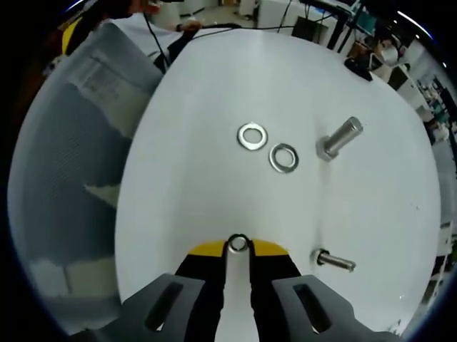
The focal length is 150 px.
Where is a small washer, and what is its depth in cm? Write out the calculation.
Pixel: (253, 146)
Edge pixels: (241, 126), (262, 146)
Span in the image = sqrt((262 - 241)^2 + (146 - 126)^2) = 29 px
Actual span ≈ 3.4 cm
Depth = focal length * actual span / span in the image = 150 * 3.4 / 29 = 17.6 cm
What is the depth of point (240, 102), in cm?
18.3
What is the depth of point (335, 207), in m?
0.145
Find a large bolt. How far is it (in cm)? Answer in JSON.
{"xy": [329, 145], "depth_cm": 14.3}
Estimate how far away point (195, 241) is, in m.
0.136
